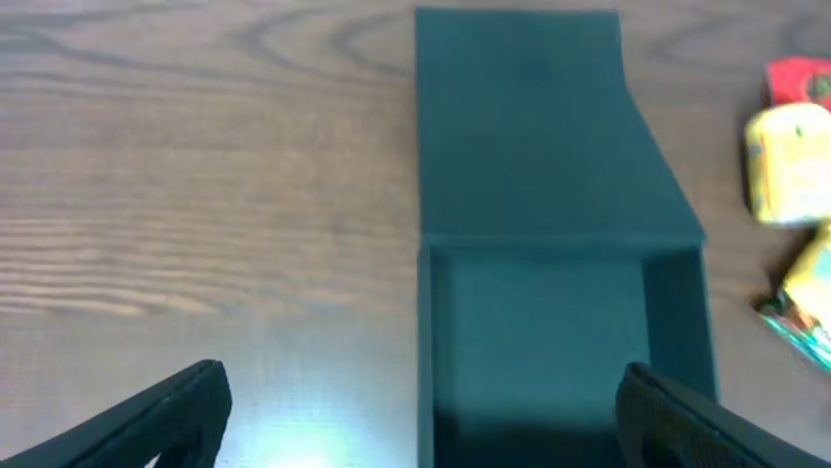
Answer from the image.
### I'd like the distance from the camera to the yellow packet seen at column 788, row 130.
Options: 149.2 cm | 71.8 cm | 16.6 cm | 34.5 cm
34.5 cm

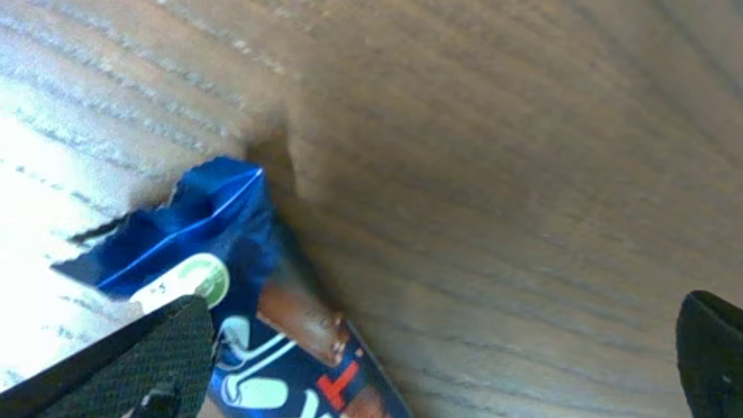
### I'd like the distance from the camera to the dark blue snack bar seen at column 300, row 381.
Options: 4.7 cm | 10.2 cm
10.2 cm

